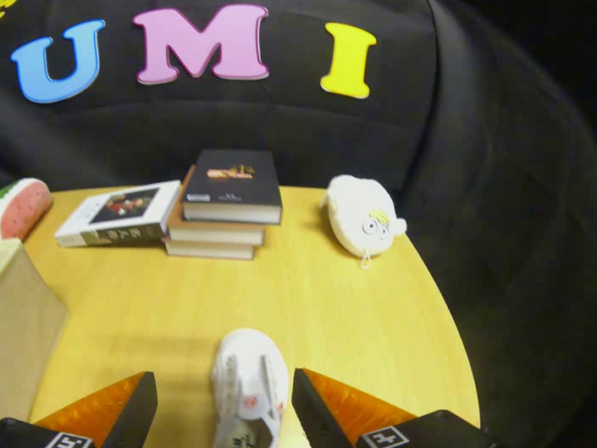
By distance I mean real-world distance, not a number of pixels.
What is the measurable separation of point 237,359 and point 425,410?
28.2 cm

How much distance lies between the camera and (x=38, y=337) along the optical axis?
219 millimetres

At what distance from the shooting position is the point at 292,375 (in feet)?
1.004

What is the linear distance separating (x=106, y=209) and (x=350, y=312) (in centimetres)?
53.4

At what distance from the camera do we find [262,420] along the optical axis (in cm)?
19.9

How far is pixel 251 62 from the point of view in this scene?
63.0 centimetres

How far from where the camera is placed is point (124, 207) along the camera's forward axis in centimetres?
48.9

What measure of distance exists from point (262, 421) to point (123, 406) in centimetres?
18.4

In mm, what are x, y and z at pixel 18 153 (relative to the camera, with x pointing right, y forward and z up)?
(-854, 527, 327)

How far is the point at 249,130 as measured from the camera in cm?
75.8

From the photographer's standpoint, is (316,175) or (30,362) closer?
(30,362)

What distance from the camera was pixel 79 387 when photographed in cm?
21.5

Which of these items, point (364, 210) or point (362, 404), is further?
point (364, 210)

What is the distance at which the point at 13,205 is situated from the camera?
39.1cm

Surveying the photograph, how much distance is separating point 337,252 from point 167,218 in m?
0.327

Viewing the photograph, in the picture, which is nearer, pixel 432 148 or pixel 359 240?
pixel 359 240

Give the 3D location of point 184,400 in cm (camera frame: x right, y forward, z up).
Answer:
(-12.6, 24.9, -24.4)
